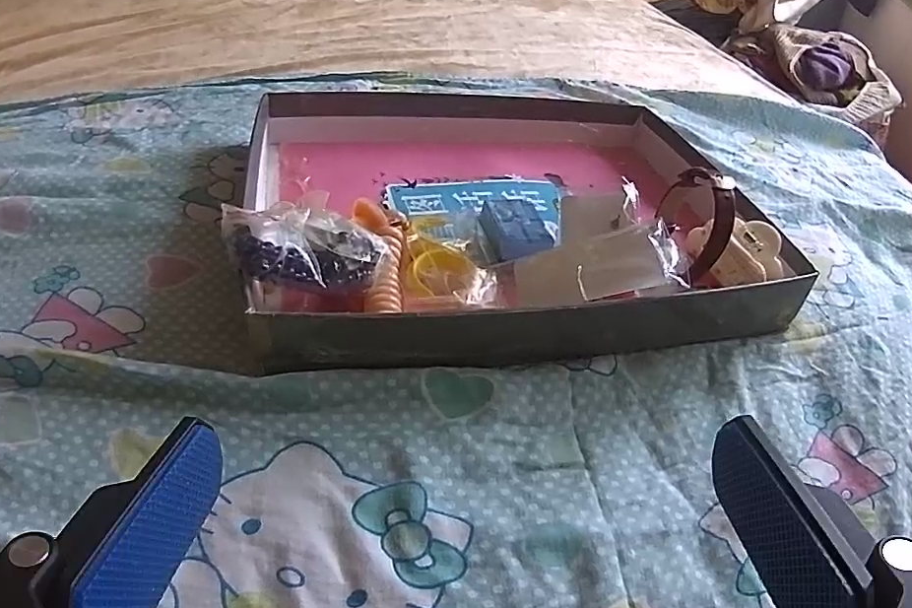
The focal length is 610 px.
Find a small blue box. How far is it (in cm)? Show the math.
Position in the image: (510, 225)
Opposite edges: (480, 237), (539, 218)
Size in the image = √((539 − 480)² + (237 − 218)²) = 62 px
Physical size ≈ 3.4 cm
Depth = focal length × physical size / size in the image = 610 × 3.4 / 62 = 33.5 cm
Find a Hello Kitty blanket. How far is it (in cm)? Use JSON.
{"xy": [472, 607], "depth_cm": 18.4}
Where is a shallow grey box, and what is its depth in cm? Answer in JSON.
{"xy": [472, 336], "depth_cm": 25.1}
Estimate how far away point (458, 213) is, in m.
0.357
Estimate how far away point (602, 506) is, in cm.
22.4
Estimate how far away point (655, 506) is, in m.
0.227
